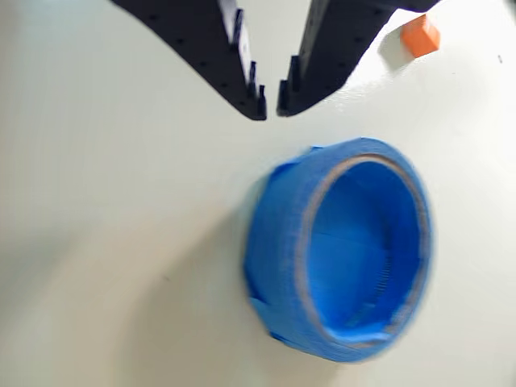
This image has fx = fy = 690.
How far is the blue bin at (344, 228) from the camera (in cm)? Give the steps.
Actual span ≈ 5.9 cm
Edges: (309, 353), (371, 138)
Apparent span = √((371 − 309)² + (353 − 138)²) = 224 px
Depth = focal length × actual span ÷ apparent span = 690 × 5.9 ÷ 224 = 18.2 cm
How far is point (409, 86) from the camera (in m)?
0.20
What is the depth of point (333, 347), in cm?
17.6
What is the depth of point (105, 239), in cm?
15.1
